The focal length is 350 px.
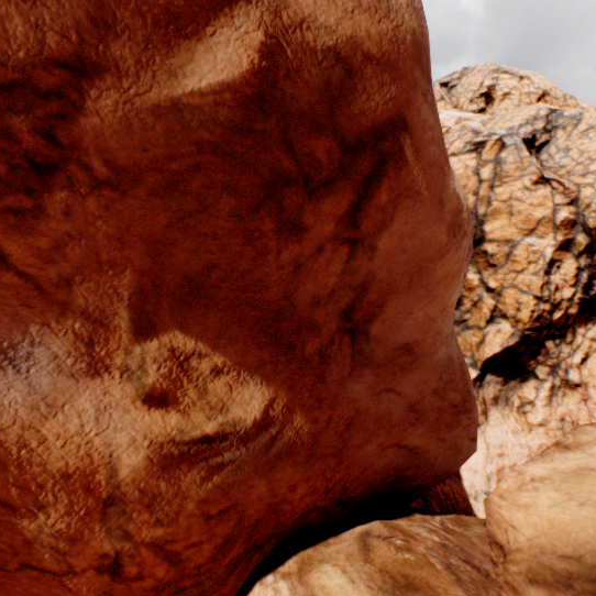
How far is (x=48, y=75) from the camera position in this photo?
301 cm

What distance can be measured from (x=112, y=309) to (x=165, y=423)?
1.52 meters

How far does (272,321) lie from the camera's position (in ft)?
15.6

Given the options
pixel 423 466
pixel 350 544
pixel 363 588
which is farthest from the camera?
pixel 423 466

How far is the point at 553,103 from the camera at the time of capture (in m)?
58.4

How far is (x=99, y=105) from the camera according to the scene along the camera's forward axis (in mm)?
3175

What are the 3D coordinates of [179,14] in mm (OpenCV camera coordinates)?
(-1098, -2628, 3109)

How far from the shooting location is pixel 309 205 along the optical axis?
4.20 meters

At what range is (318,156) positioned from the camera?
396cm

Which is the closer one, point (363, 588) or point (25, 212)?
point (25, 212)

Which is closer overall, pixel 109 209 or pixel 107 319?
pixel 109 209

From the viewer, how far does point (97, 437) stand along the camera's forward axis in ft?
13.1

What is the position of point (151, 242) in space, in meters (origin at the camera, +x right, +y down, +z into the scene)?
(-1.63, -0.62, 3.84)

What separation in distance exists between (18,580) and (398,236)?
6.38 meters

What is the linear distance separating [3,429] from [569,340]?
26.8 m

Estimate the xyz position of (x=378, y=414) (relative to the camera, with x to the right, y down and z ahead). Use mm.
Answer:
(1397, 2002, 6270)

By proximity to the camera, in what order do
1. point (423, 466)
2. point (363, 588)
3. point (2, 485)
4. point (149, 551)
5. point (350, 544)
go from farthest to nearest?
point (423, 466)
point (350, 544)
point (363, 588)
point (149, 551)
point (2, 485)

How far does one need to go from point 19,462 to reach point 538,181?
26544mm

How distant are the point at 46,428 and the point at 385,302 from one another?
4.67 meters

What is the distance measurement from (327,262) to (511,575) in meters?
3.52

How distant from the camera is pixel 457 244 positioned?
235 inches

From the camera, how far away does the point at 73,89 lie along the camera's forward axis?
10.1ft

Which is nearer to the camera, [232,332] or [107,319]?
[107,319]
